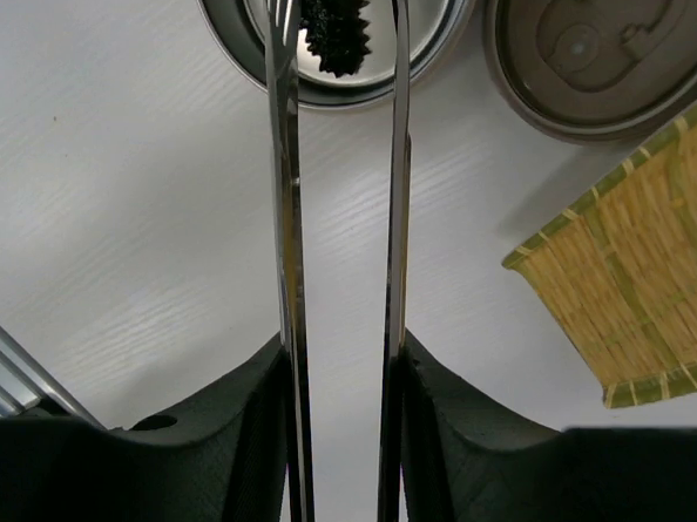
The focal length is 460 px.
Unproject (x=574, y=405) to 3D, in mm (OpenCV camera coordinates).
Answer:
(159, 102, 317)

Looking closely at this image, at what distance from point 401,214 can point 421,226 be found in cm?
1.4

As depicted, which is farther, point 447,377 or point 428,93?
point 428,93

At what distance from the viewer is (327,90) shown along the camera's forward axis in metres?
0.24

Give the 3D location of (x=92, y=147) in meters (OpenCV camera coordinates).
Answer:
(-0.152, -0.067, 0.273)

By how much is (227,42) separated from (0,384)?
1.137 ft

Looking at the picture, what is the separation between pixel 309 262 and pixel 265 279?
3.3 centimetres

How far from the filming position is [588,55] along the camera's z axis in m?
0.22

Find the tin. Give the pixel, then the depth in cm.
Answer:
[337, 93], 23.5 cm

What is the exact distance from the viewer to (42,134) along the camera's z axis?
273mm

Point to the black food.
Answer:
(332, 38)

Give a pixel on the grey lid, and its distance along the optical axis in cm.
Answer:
(601, 55), 21.8 cm

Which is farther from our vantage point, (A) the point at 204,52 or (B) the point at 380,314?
(B) the point at 380,314

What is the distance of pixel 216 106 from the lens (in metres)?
0.26

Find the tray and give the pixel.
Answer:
(648, 303)

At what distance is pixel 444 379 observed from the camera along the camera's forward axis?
3.87 inches

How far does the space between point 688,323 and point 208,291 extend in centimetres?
29.4

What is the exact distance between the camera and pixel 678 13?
0.21m

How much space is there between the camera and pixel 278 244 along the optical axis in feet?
0.94

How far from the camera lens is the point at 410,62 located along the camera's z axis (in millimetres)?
232

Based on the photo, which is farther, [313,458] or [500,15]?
[313,458]
